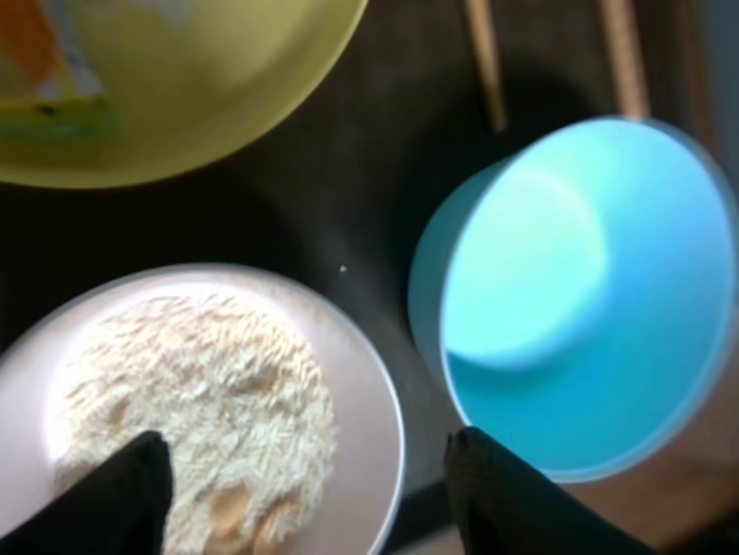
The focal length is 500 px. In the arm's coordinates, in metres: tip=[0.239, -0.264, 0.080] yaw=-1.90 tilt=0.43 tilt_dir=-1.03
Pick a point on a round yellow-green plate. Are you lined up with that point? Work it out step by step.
Round yellow-green plate: pixel (210, 71)
Where the gripper would land: (238, 352)
Gap right in the picture ≈ -0.007 m
Gap up in the picture ≈ 0.089 m
Picture right, in the arm's axes = (cos(yaw), sin(yaw)) = (cos(-1.90), sin(-1.90)) = (-0.323, -0.946)
Picture up, in the arm's axes = (-sin(yaw), cos(yaw)) = (0.946, -0.323)
Move = gap right × picture right + gap up × picture up = -0.007 × (-0.323, -0.946) + 0.089 × (0.946, -0.323) = (0.086, -0.022) m
New position = tip + move = (0.239, -0.264) + (0.086, -0.022) = (0.325, -0.286) m
Length of the move = √(0.086² + (-0.022)²) = 0.089 m
Lined up (within 0.02 m)? 0.089 ≥ 0.02, so no
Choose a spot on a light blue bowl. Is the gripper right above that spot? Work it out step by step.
Light blue bowl: pixel (579, 270)
Where the gripper would land: (238, 352)
Gap right in the picture ≈ 0.144 m
Gap up in the picture ≈ 0.024 m
Picture right, in the arm's axes = (cos(yaw), sin(yaw)) = (cos(-1.90), sin(-1.90)) = (-0.323, -0.946)
Picture up, in the arm's axes = (-sin(yaw), cos(yaw)) = (0.946, -0.323)
Move = gap right × picture right + gap up × picture up = 0.144 × (-0.323, -0.946) + 0.024 × (0.946, -0.323) = (-0.024, -0.144) m
New position = tip + move = (0.239, -0.264) + (-0.024, -0.144) = (0.215, -0.408) m
Length of the move = √((-0.024)² + (-0.144)²) = 0.146 m
Lined up (within 0.02 m)? 0.146 ≥ 0.02, so no
